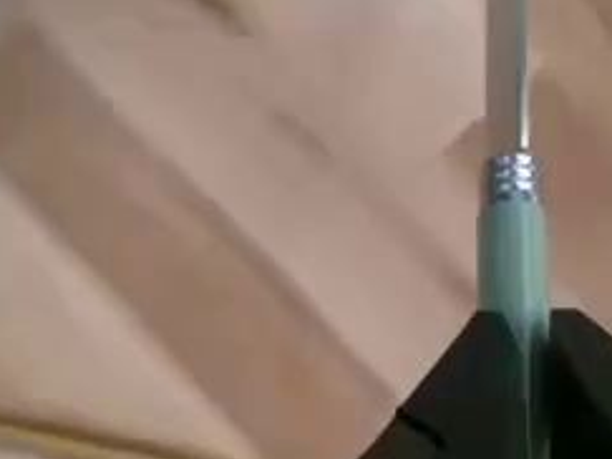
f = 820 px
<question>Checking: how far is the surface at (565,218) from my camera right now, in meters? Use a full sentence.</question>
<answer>The depth of the surface at (565,218) is 0.20 m.</answer>
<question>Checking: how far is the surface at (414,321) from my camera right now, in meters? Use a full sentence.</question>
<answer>The depth of the surface at (414,321) is 0.22 m.</answer>
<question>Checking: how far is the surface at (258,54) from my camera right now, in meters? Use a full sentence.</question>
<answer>The depth of the surface at (258,54) is 0.21 m.</answer>
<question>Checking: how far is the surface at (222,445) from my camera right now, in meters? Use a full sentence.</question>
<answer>The depth of the surface at (222,445) is 0.25 m.</answer>
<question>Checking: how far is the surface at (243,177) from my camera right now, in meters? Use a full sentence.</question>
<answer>The depth of the surface at (243,177) is 0.22 m.</answer>
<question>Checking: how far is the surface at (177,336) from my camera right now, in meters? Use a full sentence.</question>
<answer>The depth of the surface at (177,336) is 0.24 m.</answer>
